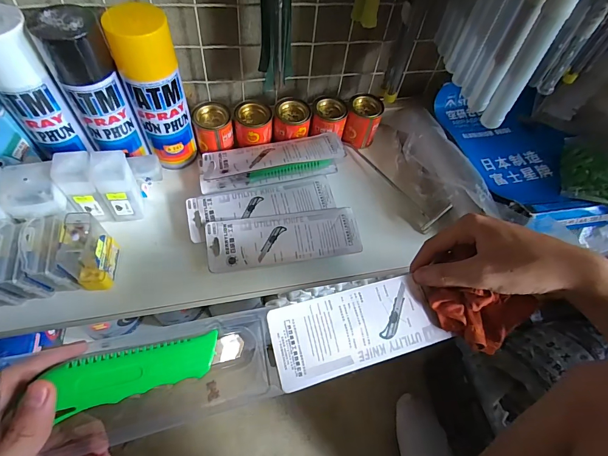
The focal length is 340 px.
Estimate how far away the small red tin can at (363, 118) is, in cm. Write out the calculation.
Opposite edges: (370, 94), (355, 148)
Actual size across the line of sight ≈ 9.0 cm
Size in the image = √((370 − 355)² + (148 − 94)²) = 56 px
Distance from the camera = focal length × actual size ÷ size in the image = 340 × 9.0 ÷ 56 = 54.6 cm
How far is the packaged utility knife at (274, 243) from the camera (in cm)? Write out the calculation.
Opposite edges: (205, 248), (358, 230)
Actual size across the line of sight ≈ 20.0 cm
Size in the image = √((358 − 205)² + (248 − 230)²) = 154 px
Distance from the camera = focal length × actual size ÷ size in the image = 340 × 20.0 ÷ 154 = 44.2 cm
